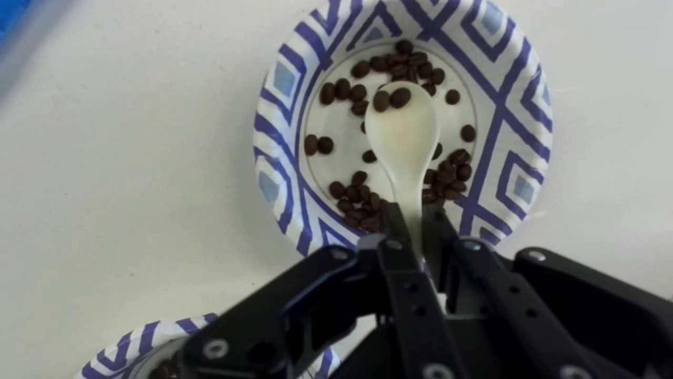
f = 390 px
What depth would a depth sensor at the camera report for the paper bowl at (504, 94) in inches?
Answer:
roughly 8.2 inches
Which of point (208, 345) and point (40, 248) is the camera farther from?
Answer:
point (40, 248)
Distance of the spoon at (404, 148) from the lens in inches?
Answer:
roughly 7.4 inches
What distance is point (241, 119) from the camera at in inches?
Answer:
roughly 7.9 inches
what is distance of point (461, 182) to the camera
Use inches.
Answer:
roughly 8.7 inches
